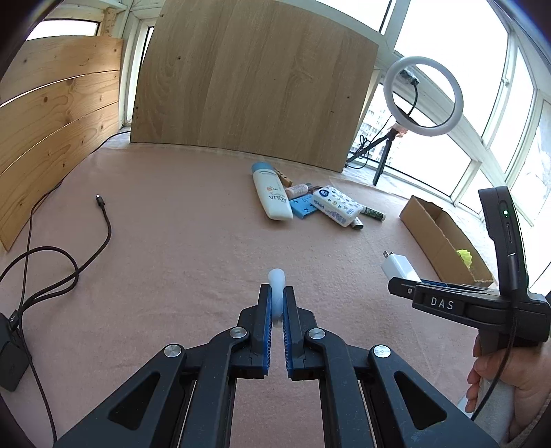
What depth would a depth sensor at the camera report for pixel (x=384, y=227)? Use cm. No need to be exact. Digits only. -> 39
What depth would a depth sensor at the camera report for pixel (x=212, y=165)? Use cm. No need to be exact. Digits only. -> 38
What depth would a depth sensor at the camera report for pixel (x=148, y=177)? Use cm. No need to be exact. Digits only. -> 29
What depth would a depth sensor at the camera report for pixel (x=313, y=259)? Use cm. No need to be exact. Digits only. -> 26
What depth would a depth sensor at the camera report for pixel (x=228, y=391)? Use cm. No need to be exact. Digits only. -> 5
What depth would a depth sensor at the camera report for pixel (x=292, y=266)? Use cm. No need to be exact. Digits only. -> 24
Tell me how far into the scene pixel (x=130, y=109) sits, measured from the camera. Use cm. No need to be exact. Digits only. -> 41
